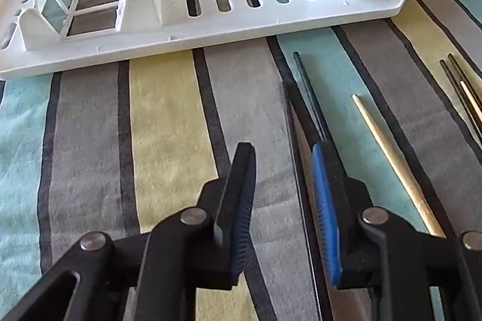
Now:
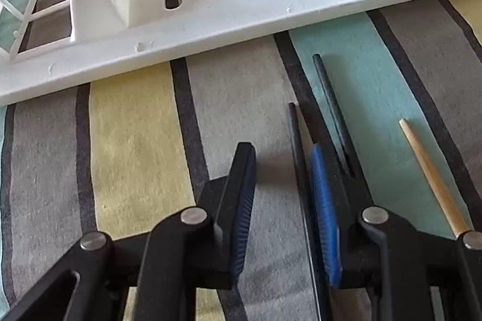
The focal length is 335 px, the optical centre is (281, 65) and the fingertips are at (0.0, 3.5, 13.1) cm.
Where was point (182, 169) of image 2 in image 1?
[201, 119]
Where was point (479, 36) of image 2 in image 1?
[417, 48]
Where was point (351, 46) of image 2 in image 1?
[321, 49]
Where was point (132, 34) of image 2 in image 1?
[165, 30]
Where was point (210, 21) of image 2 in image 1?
[222, 26]
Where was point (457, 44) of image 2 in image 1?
[399, 53]
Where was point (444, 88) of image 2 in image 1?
[386, 80]
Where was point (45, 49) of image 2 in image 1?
[93, 35]
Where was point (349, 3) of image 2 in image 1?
[321, 19]
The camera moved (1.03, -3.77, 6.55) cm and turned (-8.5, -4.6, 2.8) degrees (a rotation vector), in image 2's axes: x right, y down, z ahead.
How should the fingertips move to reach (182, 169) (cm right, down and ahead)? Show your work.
Same point in image 1: (201, 119)
Lens distortion: small
Corrected for the turn = (201, 119) rotated by (8.5, 4.6, -2.8) degrees = (231, 71)
Disparity in y = 71 - 169 = -98 px
Pixels from centre = 71 - 65 = 6 px
Depth = (focal length * move down - pixels from centre * move ahead) / disparity = (335 * (-3.77) - 6 * 6.55) / (-98) = (-1262.95 - 39.3) / (-98) = -1302.25 / (-98) = 13.3 cm
Right of the camera: about -4.2 cm
Down from the camera: about 4.4 cm
Offset = (right, down, depth) - fingertips = (-4.2, 4.4, 13.3) - (0.0, 3.5, 13.1) = (-4.2, 0.9, 0.2) cm
Between the fingers? maybe
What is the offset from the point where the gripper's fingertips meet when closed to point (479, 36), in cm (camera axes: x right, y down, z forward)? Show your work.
Same point in image 1: (417, 48)
Lens distortion: large, but it has little effect on this depth
Corrected for the turn = (417, 48) rotated by (8.5, 4.6, -2.8) degrees = (450, -12)
Disparity in y = -12 - 36 = -48 px
Pixels from centre = -12 - 65 = -77 px
Depth = (focal length * move down - pixels from centre * move ahead) / disparity = (335 * (-3.77) - (-77) * 6.55) / (-48) = (-1262.95 - (-504.35)) / (-48) = -758.6 / (-48) = 15.8 cm
Right of the camera: about 10.7 cm
Down from the camera: about -1.6 cm
Offset = (right, down, depth) - fingertips = (10.7, -1.6, 15.8) - (0.0, 3.5, 13.1) = (10.7, -5.1, 2.7) cm
Between the fingers? no
